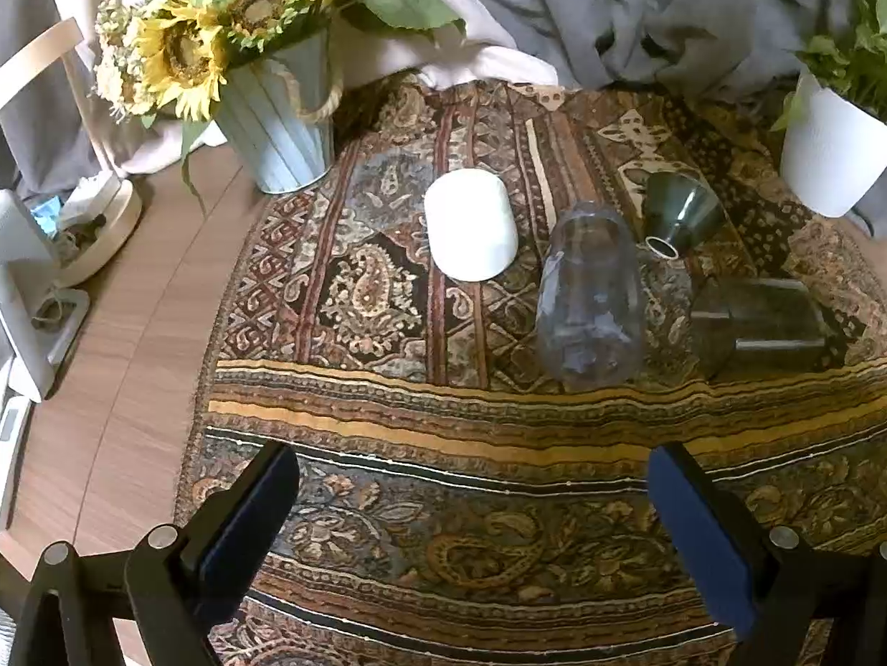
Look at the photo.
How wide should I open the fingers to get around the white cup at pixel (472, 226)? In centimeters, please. I'd put it at 6.5 centimeters.
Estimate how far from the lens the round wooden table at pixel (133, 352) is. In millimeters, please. Around 325 millimeters.
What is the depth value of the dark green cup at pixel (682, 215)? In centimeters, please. It's roughly 32.0 centimeters from the lens.
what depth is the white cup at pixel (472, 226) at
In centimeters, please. It's about 30.5 centimeters away.
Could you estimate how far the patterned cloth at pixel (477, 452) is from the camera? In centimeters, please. It's about 26.6 centimeters away.
